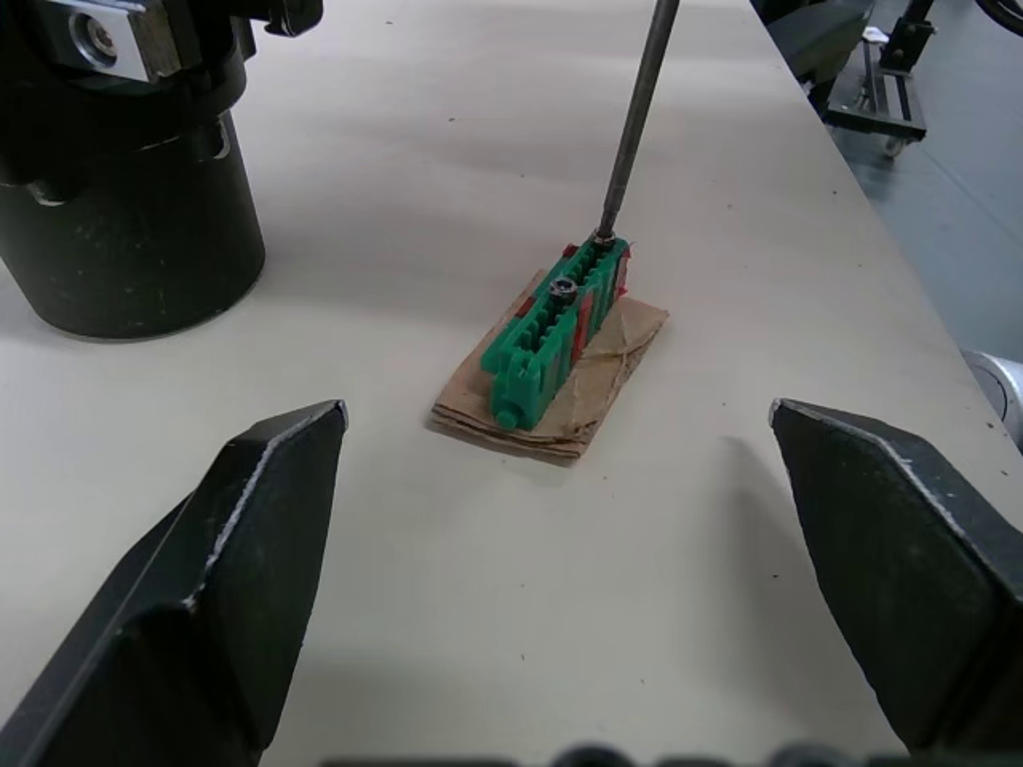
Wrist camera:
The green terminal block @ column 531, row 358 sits 10.1 centimetres from the camera.
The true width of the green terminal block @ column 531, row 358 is 1.3 centimetres.
